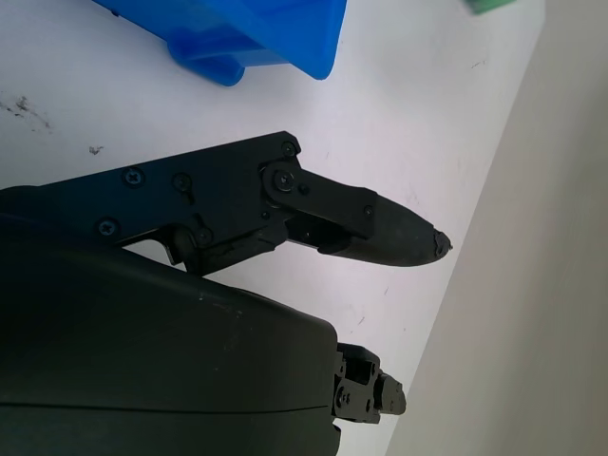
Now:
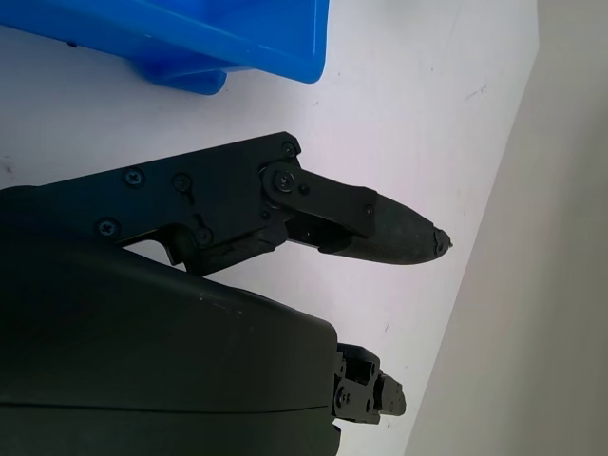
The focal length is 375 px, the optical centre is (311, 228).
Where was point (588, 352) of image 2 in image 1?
[580, 322]
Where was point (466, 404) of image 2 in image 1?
[461, 369]
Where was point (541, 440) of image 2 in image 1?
[532, 403]
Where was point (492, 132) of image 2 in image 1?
[494, 106]
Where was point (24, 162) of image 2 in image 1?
[59, 118]
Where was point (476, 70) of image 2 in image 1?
[478, 43]
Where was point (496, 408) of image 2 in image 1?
[489, 373]
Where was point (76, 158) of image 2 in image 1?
[103, 116]
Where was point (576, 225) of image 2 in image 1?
[574, 200]
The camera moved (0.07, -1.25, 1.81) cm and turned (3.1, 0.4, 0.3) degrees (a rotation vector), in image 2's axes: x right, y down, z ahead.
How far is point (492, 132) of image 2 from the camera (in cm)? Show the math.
In image 1: (494, 106)
Lens distortion: small
Corrected for the turn = (494, 106) rotated by (-3.1, -0.4, -0.3) degrees = (487, 128)
Shift in x = 487 - 492 = -5 px, too small to triangulate
Estimated depth ≈ 62.2 cm
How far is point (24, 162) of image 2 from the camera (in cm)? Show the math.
In image 1: (59, 118)
Lens distortion: small
Corrected for the turn = (59, 118) rotated by (-3.1, -0.4, -0.3) degrees = (58, 141)
Shift in x = 58 - 24 = 34 px
Pixels from centre = 58 - 311 = -253 px
Depth = (focal length × move right - pixels from centre × move ahead) / shift = (375 × 0.07 - (-253) × 1.81) / 34 = (26.25 - (-457.93)) / 34 = 484.18 / 34 = 14.2 cm
